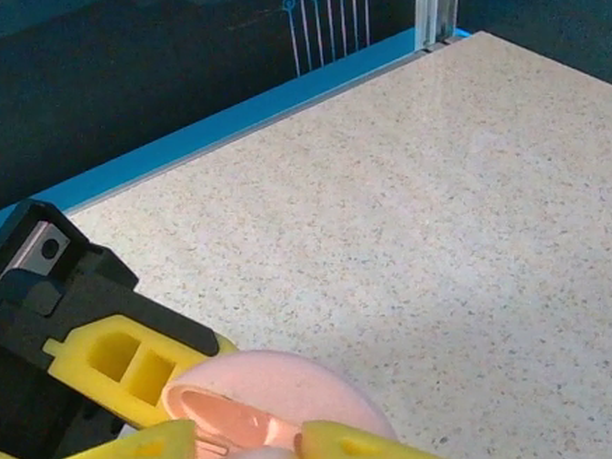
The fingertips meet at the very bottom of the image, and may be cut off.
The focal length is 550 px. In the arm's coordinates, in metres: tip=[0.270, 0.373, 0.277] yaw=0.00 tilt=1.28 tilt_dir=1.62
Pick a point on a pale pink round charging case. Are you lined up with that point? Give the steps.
Pale pink round charging case: pixel (247, 399)
Going straight down, the gripper lands at: (249, 447)
Offset right in the image: about 0.000 m
Offset up in the image: about 0.008 m
Image right, in the arm's axes = (cos(yaw), sin(yaw)) = (cos(0.00), sin(0.00)) = (1.000, 0.000)
Image up, in the arm's axes = (-sin(yaw), cos(yaw)) = (0.000, 1.000)
Move = offset right * image right + offset up * image up = 0.000 * (1.000, 0.000) + 0.008 * (0.000, 1.000) = (0.000, 0.008) m
New position = tip + move = (0.270, 0.373) + (0.000, 0.008) = (0.270, 0.381) m
Distance to move = sqrt(0.000^2 + 0.008^2) = 0.008 m
Lined up (within 0.02 m)? 0.008 < 0.02, so yes
